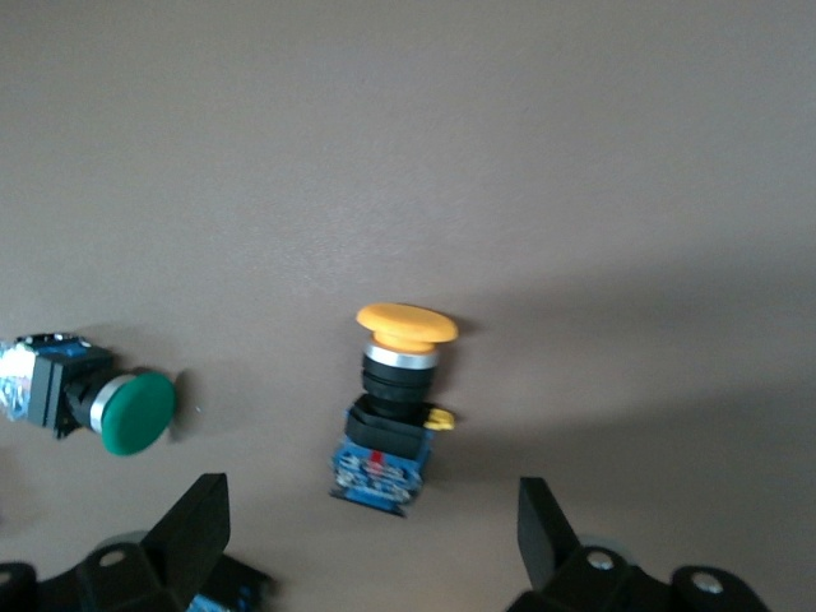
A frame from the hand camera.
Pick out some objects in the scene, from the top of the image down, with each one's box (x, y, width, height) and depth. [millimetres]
1. black and blue switch: [332, 303, 126, 213]; 192 mm
2. green push button switch: [101, 372, 75, 83]; 221 mm

